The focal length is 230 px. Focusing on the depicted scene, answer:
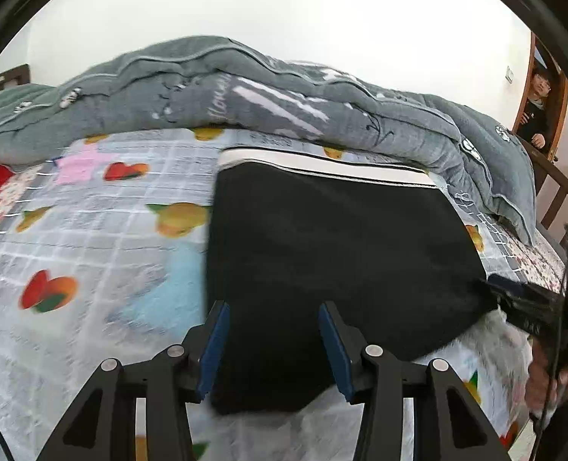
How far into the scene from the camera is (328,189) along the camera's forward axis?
25.7cm

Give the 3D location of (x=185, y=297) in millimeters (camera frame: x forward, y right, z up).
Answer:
(167, -77, -51)

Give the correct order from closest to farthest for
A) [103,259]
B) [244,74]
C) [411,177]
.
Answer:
[103,259] < [411,177] < [244,74]

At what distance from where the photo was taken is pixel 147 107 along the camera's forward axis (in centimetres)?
36.2

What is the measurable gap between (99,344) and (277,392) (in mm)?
132

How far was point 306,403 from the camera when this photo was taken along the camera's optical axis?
0.394 feet

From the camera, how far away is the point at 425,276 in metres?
0.195

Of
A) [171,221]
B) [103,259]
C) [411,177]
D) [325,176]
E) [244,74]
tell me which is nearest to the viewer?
[103,259]

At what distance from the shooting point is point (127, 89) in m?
0.343

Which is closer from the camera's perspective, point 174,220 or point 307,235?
point 307,235

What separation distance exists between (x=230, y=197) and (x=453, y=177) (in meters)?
0.577

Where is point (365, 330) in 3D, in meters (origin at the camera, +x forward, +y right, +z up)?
(0.151, 0.060, -0.071)

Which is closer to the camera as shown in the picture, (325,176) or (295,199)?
(295,199)

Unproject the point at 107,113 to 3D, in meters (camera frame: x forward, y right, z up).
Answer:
(0.348, -0.371, 0.261)

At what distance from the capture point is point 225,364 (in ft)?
0.402

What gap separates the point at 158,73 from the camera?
0.355m

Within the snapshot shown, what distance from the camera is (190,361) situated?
68mm

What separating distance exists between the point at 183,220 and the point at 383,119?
0.428 m

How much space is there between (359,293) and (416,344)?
67 millimetres

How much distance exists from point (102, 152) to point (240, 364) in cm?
42.7

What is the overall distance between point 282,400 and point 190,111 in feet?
1.478

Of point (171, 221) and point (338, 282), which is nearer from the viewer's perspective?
point (338, 282)

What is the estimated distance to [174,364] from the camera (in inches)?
2.50
